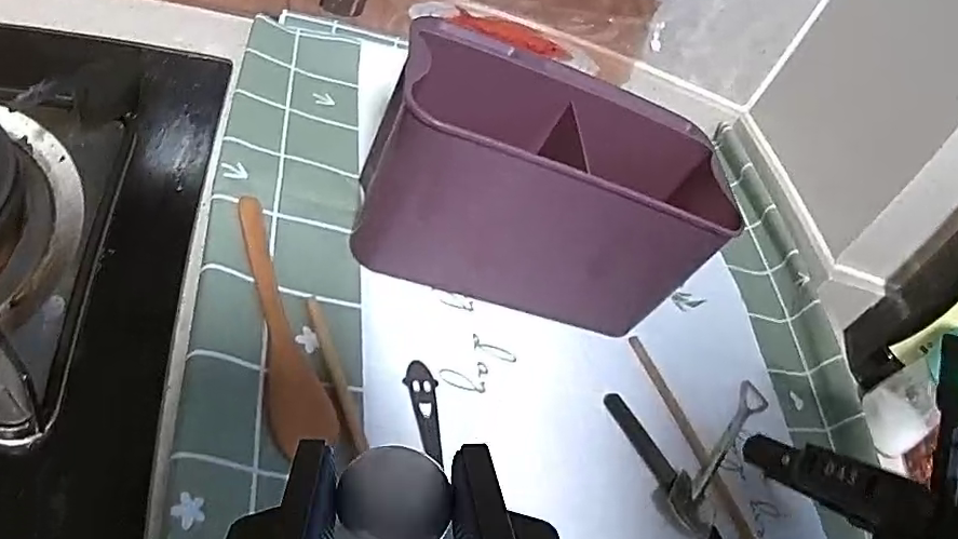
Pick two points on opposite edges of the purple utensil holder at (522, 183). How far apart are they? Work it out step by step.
True size ≈ 13.4 cm
Edge pixels: (513, 308), (592, 79)
Size in the image = √((592 - 513)² + (308 - 79)²) = 242 px
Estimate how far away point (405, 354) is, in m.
0.33
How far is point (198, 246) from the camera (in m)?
0.32
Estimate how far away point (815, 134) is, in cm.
47.9
